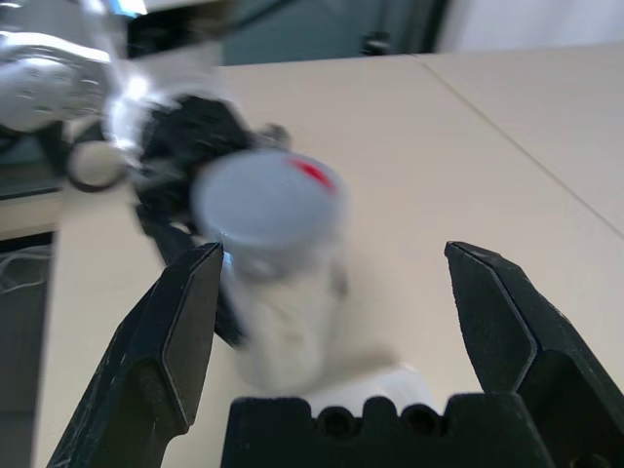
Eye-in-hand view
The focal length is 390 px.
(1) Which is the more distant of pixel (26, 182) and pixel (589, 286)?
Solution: pixel (26, 182)
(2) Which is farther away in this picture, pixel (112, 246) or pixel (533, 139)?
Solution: pixel (533, 139)
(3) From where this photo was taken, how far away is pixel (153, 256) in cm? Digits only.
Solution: 37.1
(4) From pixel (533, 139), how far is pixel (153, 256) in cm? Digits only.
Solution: 56.0
